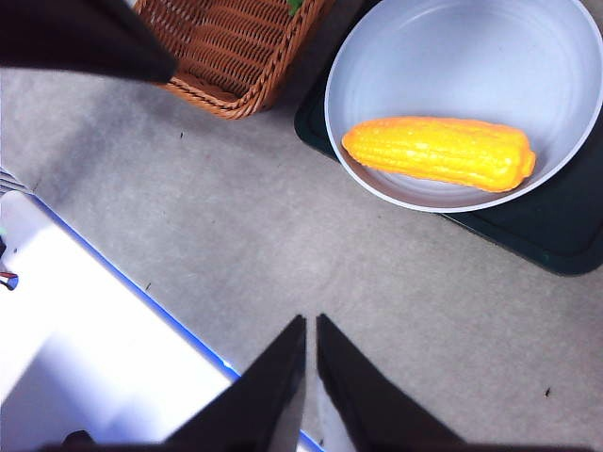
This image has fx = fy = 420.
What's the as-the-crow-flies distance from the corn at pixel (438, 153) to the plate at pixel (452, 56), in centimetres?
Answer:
11.0 cm
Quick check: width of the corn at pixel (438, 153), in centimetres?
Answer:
4.5 cm
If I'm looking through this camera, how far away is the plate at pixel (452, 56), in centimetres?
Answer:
34.9 cm
